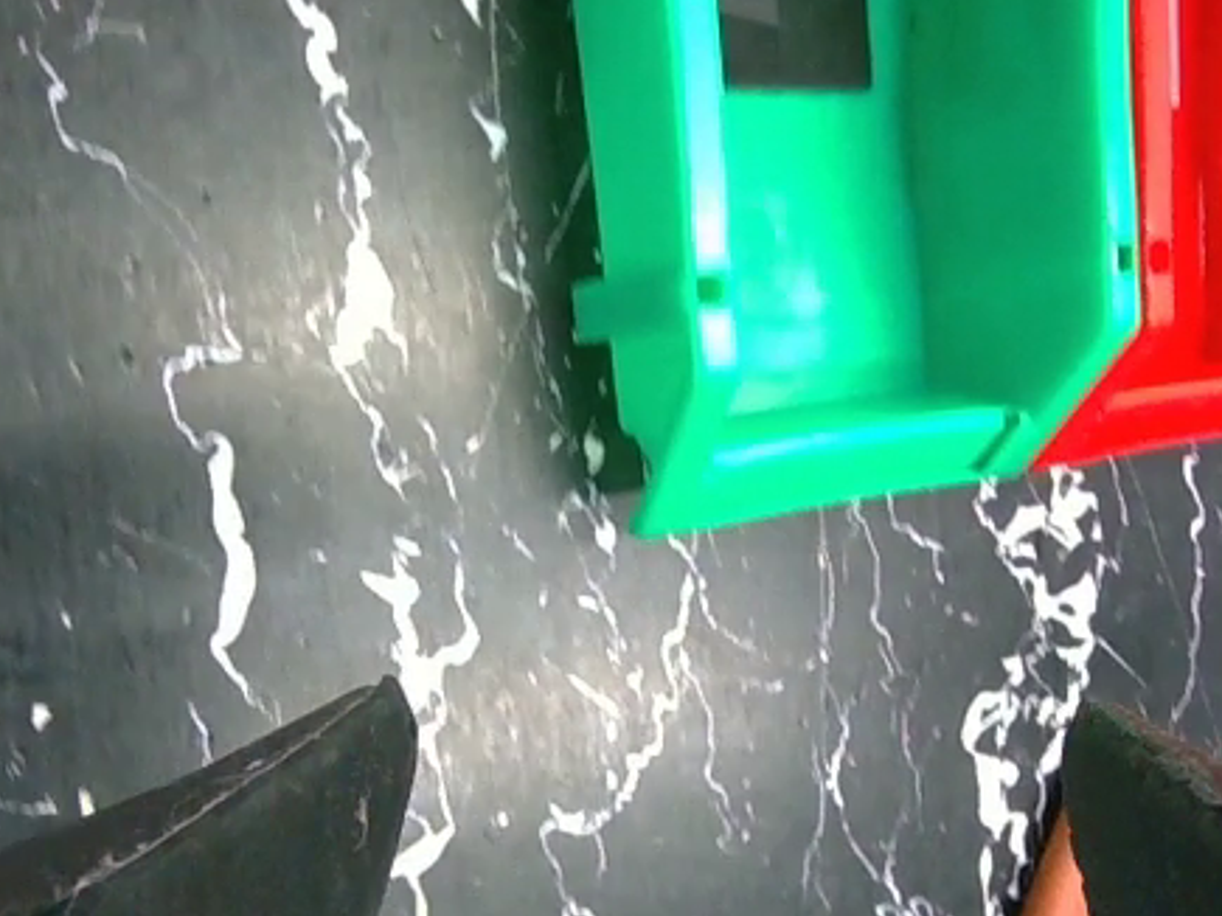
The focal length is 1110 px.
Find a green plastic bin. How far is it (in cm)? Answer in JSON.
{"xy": [866, 288], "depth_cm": 32.2}
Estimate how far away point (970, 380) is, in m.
0.316
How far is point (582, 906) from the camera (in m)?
0.312
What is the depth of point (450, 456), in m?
0.278
